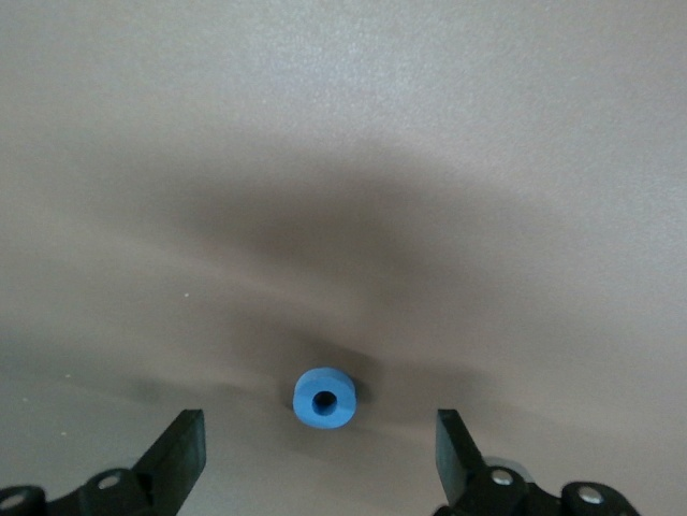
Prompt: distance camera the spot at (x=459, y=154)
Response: That's 144mm.

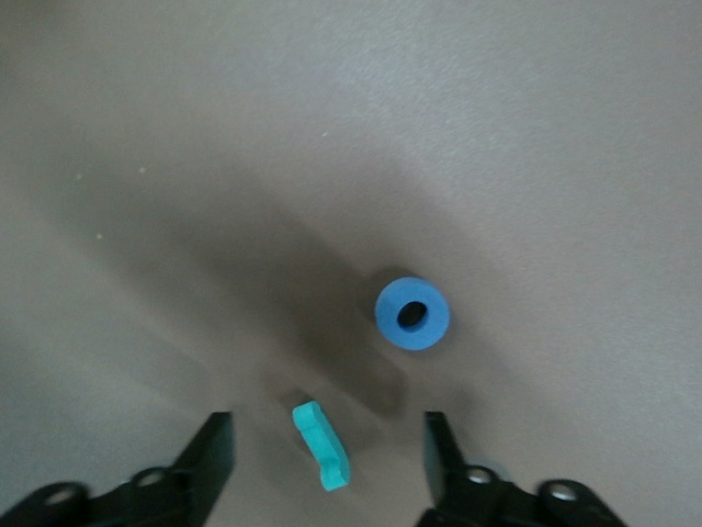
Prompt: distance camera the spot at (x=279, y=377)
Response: That's 161mm.

